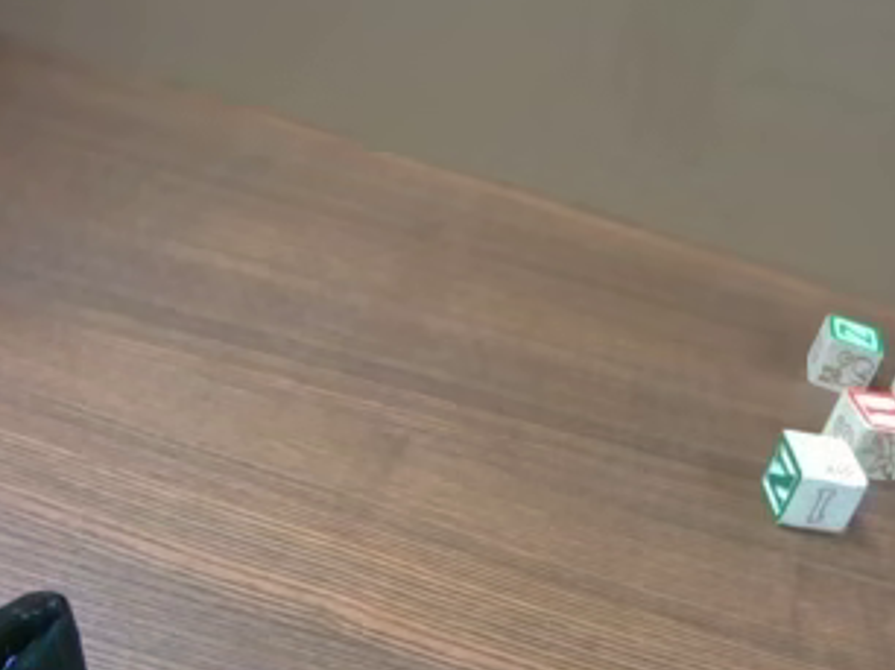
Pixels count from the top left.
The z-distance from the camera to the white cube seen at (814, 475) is 15 inches.
